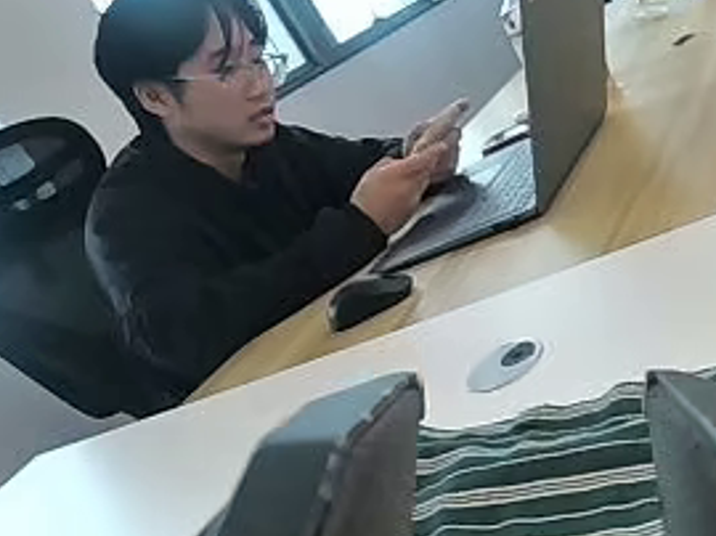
**Question:** Tell me how far into the scene point [560, 436] sits, measured from the camera. (Unit: cm) Just the number.
**Answer:** 38.3

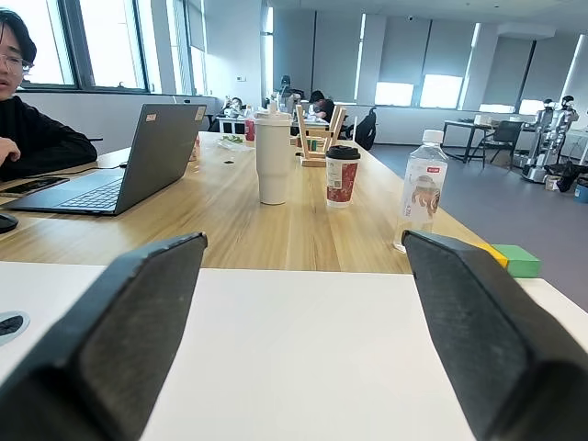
**Question:** Tell me how far into the scene point [273, 126] sits, measured from the camera. (Unit: cm) Just the number.
**Answer:** 59.6

